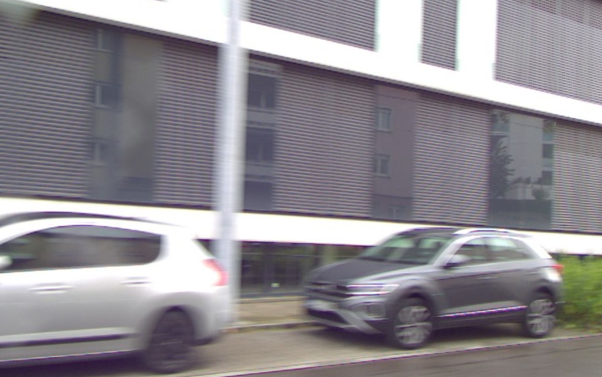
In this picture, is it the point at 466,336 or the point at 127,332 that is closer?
the point at 127,332

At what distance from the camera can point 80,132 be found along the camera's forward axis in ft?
36.8

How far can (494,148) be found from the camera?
18263 mm

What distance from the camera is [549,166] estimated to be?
19.9 m

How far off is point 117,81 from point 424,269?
20.5 ft

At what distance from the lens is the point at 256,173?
44.4ft

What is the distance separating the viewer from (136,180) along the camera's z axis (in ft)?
38.9

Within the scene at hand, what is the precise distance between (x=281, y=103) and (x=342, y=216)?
268cm

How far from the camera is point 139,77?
1199 centimetres

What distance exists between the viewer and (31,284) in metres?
5.86

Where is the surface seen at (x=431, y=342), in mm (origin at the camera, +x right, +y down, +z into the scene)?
(1708, 1974, 9110)

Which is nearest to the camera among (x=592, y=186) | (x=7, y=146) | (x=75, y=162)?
(x=7, y=146)

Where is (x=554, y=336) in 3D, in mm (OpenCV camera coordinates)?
(3545, 2029, 9961)

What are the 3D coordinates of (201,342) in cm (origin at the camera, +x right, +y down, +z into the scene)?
(-123, 183, 805)

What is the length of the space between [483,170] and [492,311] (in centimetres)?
837

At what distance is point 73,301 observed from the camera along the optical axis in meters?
6.05

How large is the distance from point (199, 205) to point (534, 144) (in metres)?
10.8

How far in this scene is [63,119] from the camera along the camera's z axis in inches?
437

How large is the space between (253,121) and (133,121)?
8.94 ft

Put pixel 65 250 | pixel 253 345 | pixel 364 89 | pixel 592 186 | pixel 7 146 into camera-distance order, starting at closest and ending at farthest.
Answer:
pixel 65 250
pixel 253 345
pixel 7 146
pixel 364 89
pixel 592 186

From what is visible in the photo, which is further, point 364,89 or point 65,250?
point 364,89

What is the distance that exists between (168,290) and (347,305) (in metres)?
2.82

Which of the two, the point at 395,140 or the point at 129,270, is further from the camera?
the point at 395,140
